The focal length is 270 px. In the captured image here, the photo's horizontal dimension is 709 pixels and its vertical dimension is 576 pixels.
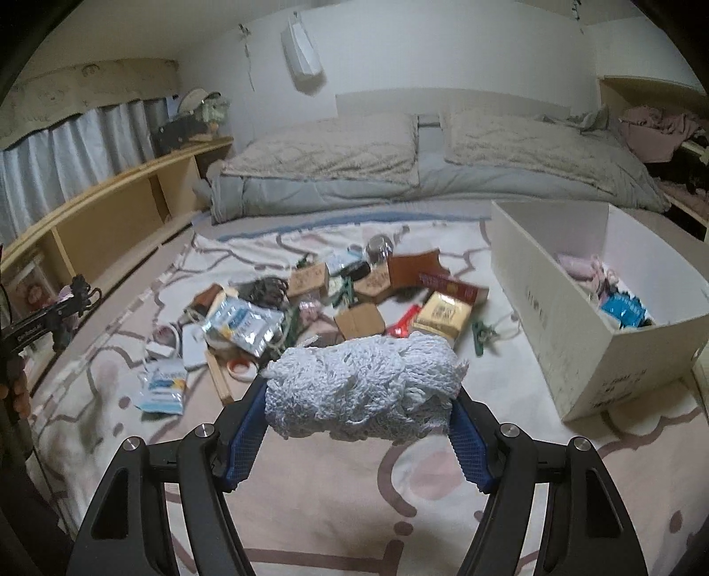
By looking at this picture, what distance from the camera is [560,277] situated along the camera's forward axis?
0.193 m

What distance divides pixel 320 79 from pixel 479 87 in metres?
0.713

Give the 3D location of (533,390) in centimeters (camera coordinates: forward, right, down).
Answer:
(22.4, 17.8, 8.6)

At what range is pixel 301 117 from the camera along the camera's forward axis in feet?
3.392

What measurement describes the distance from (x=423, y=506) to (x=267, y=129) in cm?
144.0

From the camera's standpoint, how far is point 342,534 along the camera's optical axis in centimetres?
14.7

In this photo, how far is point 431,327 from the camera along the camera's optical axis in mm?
290

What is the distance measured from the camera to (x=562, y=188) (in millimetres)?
652

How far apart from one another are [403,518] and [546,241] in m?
0.451

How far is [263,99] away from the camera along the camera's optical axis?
97.8 centimetres

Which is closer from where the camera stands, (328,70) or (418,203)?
(418,203)

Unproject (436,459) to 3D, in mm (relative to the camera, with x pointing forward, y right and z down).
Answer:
(191, 65, 126)

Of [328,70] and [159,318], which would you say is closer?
[159,318]

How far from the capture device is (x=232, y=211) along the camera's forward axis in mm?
834

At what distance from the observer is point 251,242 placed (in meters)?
0.598

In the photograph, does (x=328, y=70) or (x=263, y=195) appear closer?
(x=263, y=195)

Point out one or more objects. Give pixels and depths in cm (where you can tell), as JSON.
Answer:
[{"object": "blue packet", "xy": [622, 310]}, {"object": "white open-topped box", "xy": [572, 319], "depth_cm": 17.8}, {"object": "bundled white crocheted net", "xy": [364, 385]}, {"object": "cream spread", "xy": [336, 479], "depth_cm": 18.8}]

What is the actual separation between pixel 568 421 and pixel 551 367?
58mm
